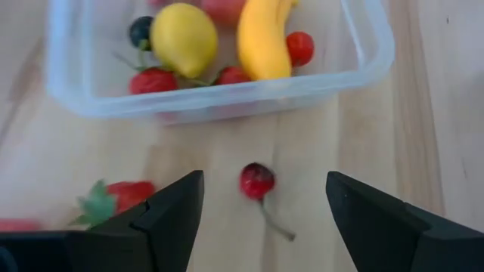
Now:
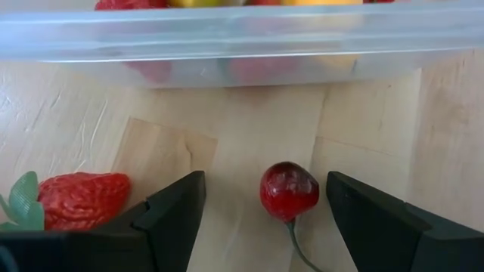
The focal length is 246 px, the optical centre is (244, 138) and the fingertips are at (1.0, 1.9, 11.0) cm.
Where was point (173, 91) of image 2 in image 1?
[180, 125]
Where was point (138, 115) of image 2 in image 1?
[157, 143]
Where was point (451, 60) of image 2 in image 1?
[354, 90]
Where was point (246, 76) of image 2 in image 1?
[226, 113]
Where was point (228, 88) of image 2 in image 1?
[215, 120]
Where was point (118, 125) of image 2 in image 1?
[144, 150]
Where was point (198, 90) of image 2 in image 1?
[196, 123]
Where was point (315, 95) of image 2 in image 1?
[271, 119]
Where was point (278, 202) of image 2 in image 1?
[250, 189]
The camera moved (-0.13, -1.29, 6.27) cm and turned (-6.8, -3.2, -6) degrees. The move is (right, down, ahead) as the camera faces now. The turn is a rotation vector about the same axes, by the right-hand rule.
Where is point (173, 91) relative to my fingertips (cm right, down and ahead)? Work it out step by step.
In image 1: (180, 125)
Lens distortion: small
With the camera's turn undone = (180, 125) rotated by (6.8, 3.2, 6) degrees = (197, 90)
Shift in x = 197 - 173 = 24 px
Pixels from centre = 197 - 244 = -47 px
Depth = (focal length · move right - pixels from centre · move ahead) / shift = (246 · (-0.13) - (-47) · 6.27) / 24 = (-31.98 - (-294.69)) / 24 = 262.71 / 24 = 10.9 cm
Right of the camera = (x - centre x) · depth / focal length = (173 - 244) · 10.9 / 246 = -3.1 cm
Down from the camera = (y - centre y) · depth / focal length = (91 - 138) · 10.9 / 246 = -2.1 cm
Offset = (right, down, depth) - fingertips = (-3.1, -2.1, 10.9) - (1.0, 1.9, 11.0) = (-4.1, -4.0, -0.1) cm
Between the fingers? no
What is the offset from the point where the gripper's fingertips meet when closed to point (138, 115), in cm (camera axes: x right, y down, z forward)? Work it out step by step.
In image 1: (157, 143)
Lens distortion: small
With the camera's turn undone = (157, 143) rotated by (6.8, 3.2, 6) degrees = (173, 106)
Shift in x = 173 - 138 = 35 px
Pixels from centre = 173 - 244 = -71 px
Depth = (focal length · move right - pixels from centre · move ahead) / shift = (246 · (-0.13) - (-71) · 6.27) / 35 = (-31.98 - (-445.17)) / 35 = 413.19 / 35 = 11.8 cm
Right of the camera = (x - centre x) · depth / focal length = (138 - 244) · 11.8 / 246 = -5.1 cm
Down from the camera = (y - centre y) · depth / focal length = (115 - 138) · 11.8 / 246 = -1.1 cm
Offset = (right, down, depth) - fingertips = (-5.1, -1.1, 11.8) - (1.0, 1.9, 11.0) = (-6.1, -3.0, 0.8) cm
Between the fingers? no
